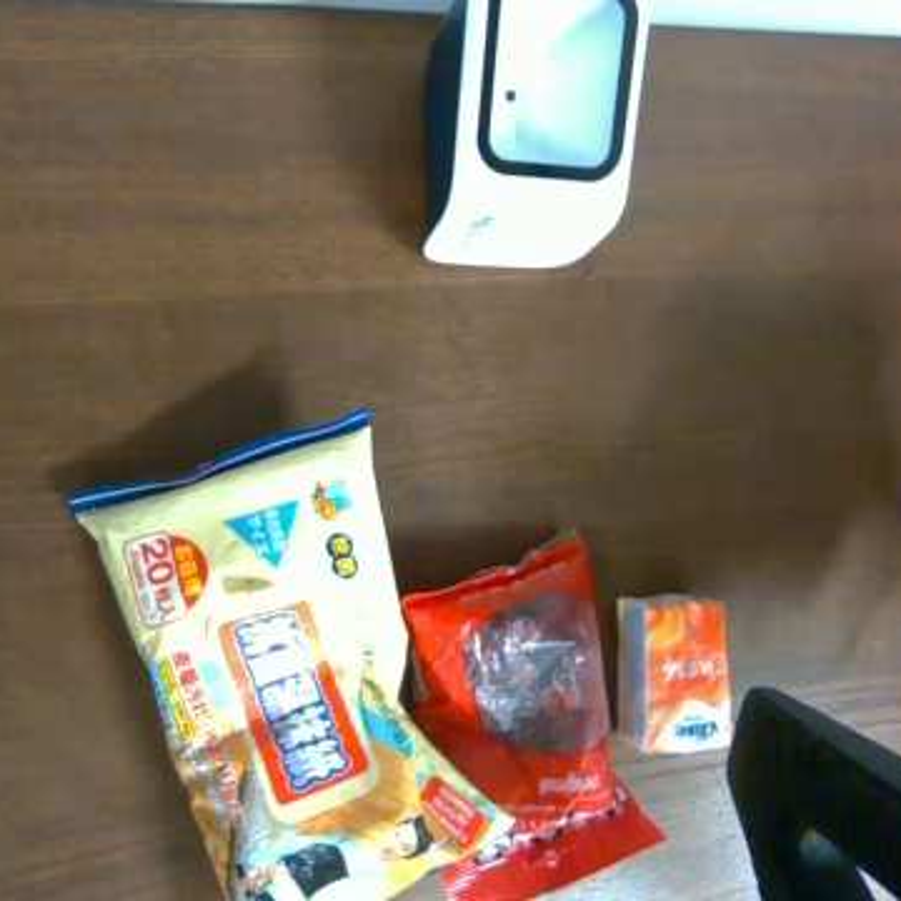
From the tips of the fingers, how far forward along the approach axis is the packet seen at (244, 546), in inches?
9.0 in
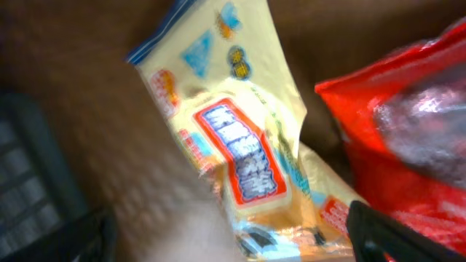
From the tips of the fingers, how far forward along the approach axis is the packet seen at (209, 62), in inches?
3.4 in
